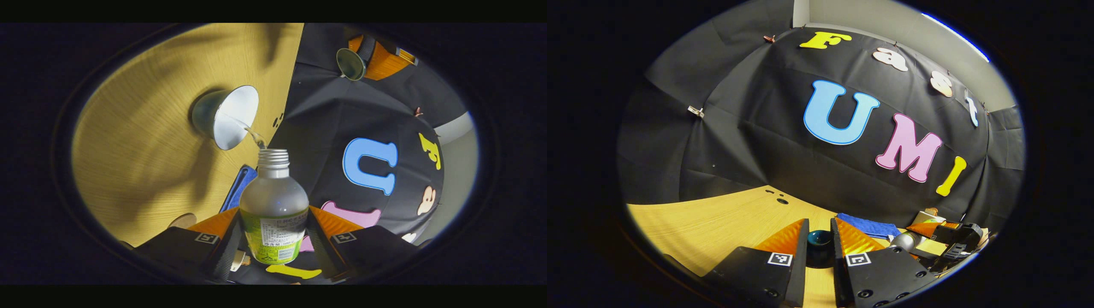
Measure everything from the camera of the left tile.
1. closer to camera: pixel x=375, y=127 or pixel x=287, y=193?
pixel x=287, y=193
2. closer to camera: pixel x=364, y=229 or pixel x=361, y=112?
pixel x=364, y=229
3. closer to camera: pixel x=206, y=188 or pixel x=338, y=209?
pixel x=206, y=188
